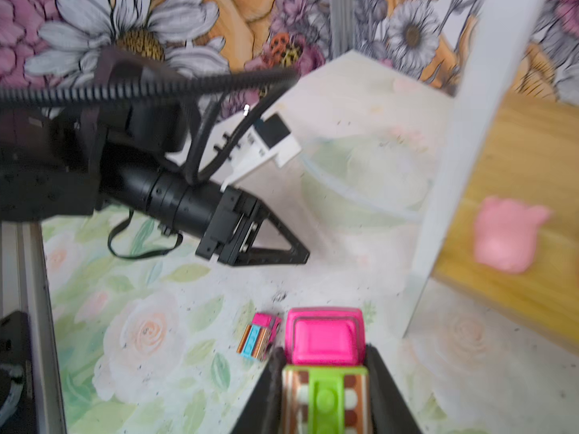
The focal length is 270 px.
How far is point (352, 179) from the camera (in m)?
0.426
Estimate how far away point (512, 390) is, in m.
0.259
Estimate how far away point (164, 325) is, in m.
0.328
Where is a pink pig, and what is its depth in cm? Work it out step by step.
Pixel: (506, 225)
Opposite edges: (494, 267), (519, 201)
Size in pixels = sqrt((519 - 494)**2 + (267 - 201)**2) = 71 px
Actual size ~ 3.9 cm
Depth = focal length * actual size / size in pixels = 270 * 3.9 / 71 = 14.8 cm
